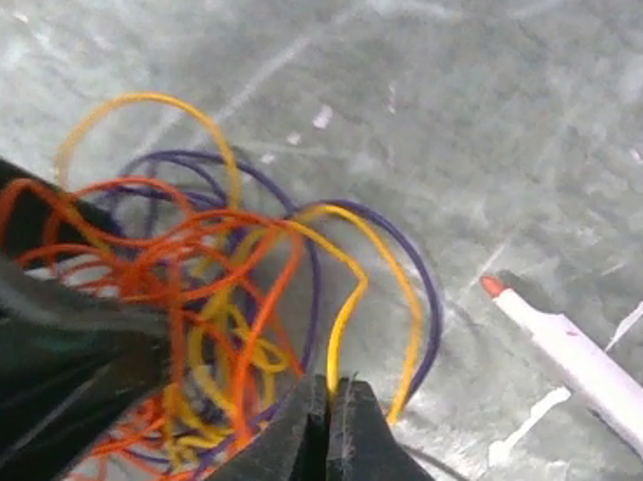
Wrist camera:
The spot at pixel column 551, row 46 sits 18.9 cm from the camera.
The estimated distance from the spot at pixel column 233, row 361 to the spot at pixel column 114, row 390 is 4.1 cm.
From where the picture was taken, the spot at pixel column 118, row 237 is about 25.8 cm away.
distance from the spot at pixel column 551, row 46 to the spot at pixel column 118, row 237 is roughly 15.0 cm
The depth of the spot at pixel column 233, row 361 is 23.2 cm.
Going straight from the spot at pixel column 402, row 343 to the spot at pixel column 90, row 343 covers 8.1 cm.
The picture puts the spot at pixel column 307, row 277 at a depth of 22.4 cm.
